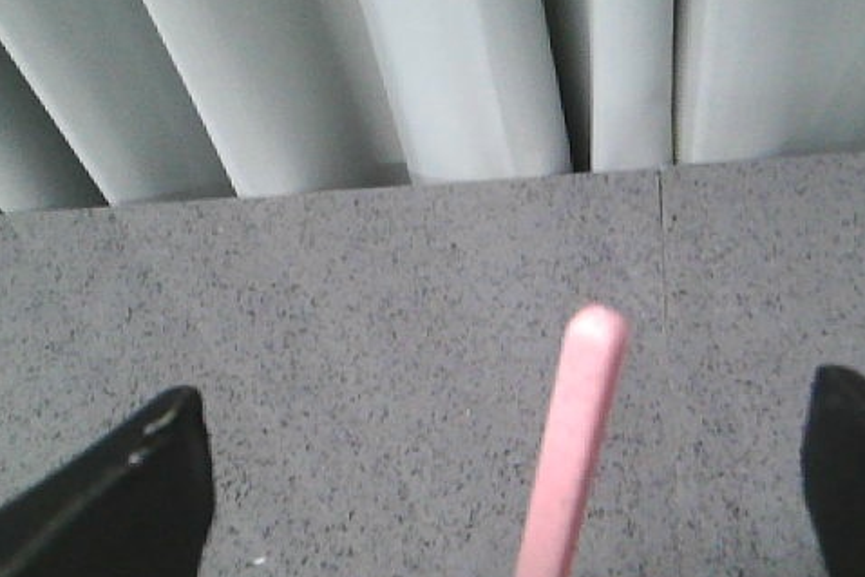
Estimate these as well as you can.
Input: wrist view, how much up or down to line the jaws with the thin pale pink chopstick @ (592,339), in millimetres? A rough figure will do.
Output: Up by 15 millimetres
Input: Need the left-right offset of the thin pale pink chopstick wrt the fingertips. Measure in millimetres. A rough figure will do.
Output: Right by 9 millimetres
